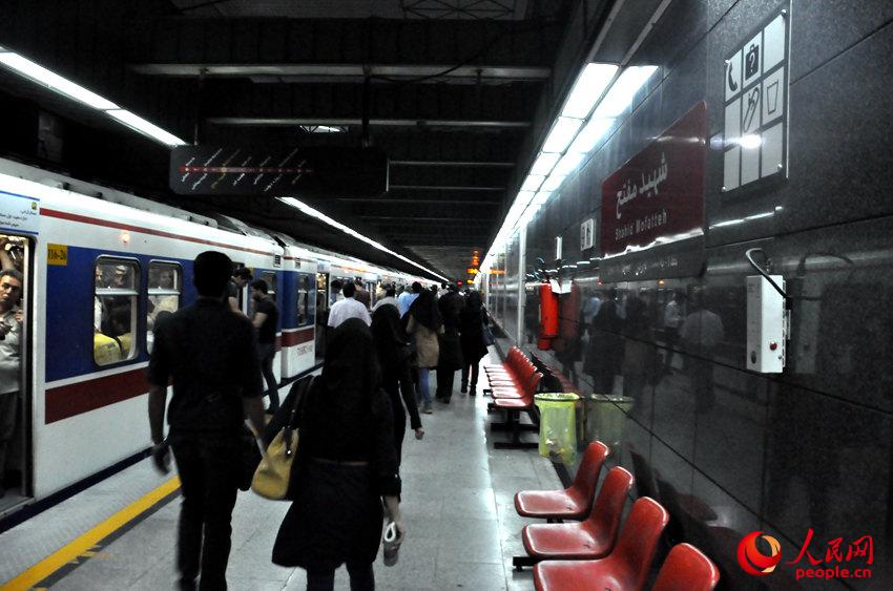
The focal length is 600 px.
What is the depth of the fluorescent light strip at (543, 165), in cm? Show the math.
Opposite edges: (529, 174), (560, 153)
Real span ≈ 35.3 cm
Span in the image = √((560 - 529)² + (174 - 153)²) = 37 px
Depth = focal length · real span / span in the image = 600 · 35.3 / 37 = 572.4 cm
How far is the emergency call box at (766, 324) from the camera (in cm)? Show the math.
Opposite edges: (769, 275), (769, 374)
Real span ≈ 31.6 cm
Span in the image = 374 - 275 = 99 px
Depth = focal length · real span / span in the image = 600 · 31.6 / 99 = 191.5 cm
